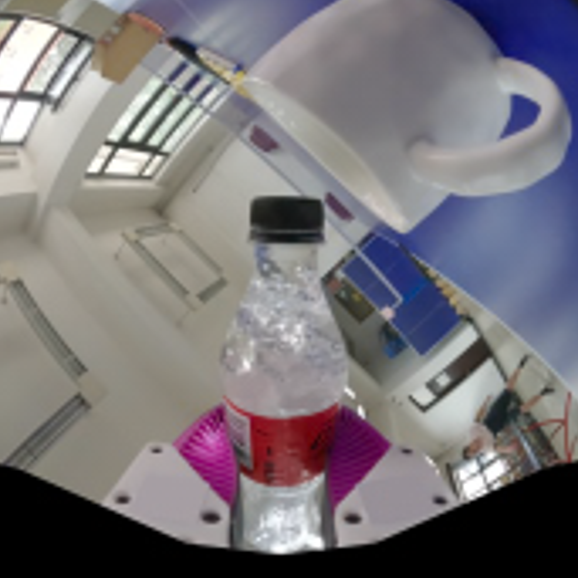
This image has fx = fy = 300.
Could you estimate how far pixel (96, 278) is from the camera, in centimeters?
293 cm
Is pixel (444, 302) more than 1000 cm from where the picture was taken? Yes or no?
no
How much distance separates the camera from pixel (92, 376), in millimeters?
2124 mm
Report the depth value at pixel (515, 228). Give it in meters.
0.19 m
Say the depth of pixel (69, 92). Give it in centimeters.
232 cm
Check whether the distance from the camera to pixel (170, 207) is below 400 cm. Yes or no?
no
